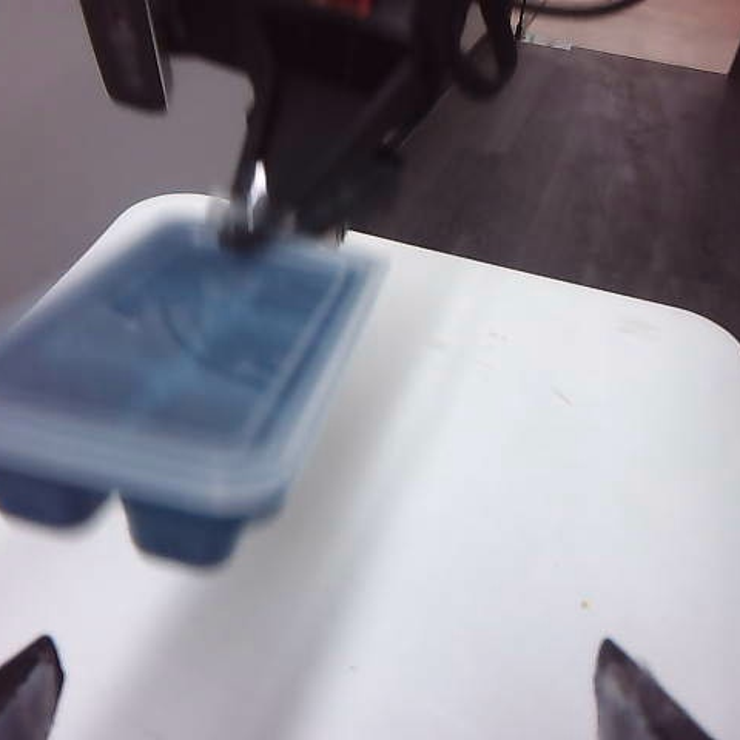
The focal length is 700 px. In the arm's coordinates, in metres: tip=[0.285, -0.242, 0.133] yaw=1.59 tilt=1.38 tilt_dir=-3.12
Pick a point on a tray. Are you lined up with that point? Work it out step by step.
Tray: at (162, 386)
Going straight down, the gripper lands: below the image
Gap right in the image ≈ -0.046 m
Gap up in the image ≈ 0.076 m
Image right, in the arm's axes = (cos(yaw), sin(yaw)) = (cos(1.59), sin(1.59)) = (-0.019, 1.000)
Image up, in the arm's axes = (-sin(yaw), cos(yaw)) = (-1.000, -0.019)
Move = gap right × image right + gap up × image up = -0.046 × (-0.019, 1.000) + 0.076 × (-1.000, -0.019) = (-0.075, -0.047) m
Target = tip + move = (0.285, -0.242) + (-0.075, -0.047) = (0.210, -0.289) m
Distance to move = √((-0.075)² + (-0.047)²) = 0.089 m
Lined up (within 0.02 m)? 0.089 ≥ 0.02, so no
